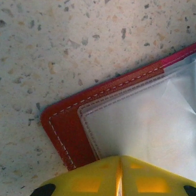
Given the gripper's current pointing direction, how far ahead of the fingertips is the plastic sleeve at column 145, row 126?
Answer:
The plastic sleeve at column 145, row 126 is 0.4 inches ahead.
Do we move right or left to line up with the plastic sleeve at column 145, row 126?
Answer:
Right, as far as I can tell.
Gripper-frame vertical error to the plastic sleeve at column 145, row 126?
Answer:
Looks like 0.7 inches up.
